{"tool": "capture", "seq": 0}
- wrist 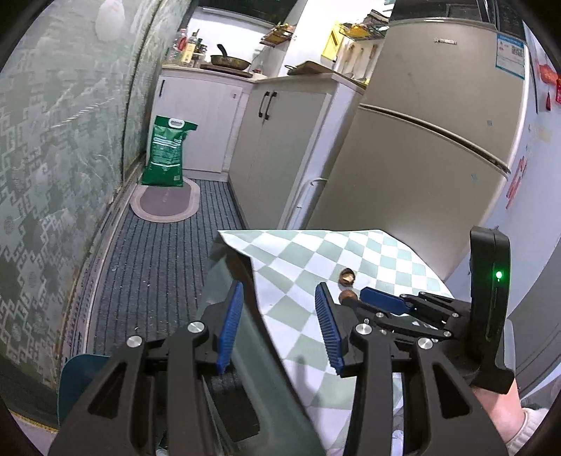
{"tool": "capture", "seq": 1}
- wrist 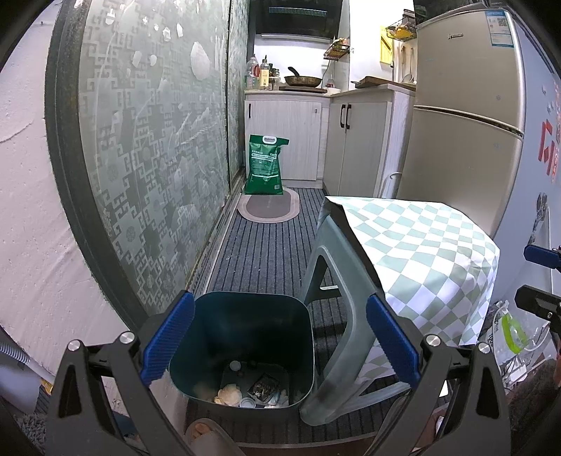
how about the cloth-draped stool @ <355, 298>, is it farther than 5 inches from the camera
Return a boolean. true
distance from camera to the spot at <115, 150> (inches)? 10.0 inches, roughly.
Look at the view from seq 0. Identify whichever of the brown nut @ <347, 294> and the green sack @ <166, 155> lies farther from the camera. Farther: the green sack
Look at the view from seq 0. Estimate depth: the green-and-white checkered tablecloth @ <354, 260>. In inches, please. 10.5 inches or so.
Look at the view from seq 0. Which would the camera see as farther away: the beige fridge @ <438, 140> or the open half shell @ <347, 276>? I'd go with the beige fridge.
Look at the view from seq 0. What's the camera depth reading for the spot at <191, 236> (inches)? Its depth is about 35.0 inches.
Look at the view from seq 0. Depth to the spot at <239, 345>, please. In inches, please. Its depth is about 7.2 inches.
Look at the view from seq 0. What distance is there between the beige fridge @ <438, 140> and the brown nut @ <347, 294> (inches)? About 12.6 inches, straight-line.
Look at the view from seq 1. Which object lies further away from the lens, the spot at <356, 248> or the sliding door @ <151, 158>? The sliding door @ <151, 158> is deeper.
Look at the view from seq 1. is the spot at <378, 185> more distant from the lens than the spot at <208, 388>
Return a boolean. true
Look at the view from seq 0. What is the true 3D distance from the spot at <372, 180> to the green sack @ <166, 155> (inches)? 44.6 inches or so.
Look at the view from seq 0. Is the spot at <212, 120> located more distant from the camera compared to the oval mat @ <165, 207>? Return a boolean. true
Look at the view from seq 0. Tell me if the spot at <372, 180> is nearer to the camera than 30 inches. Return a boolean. true
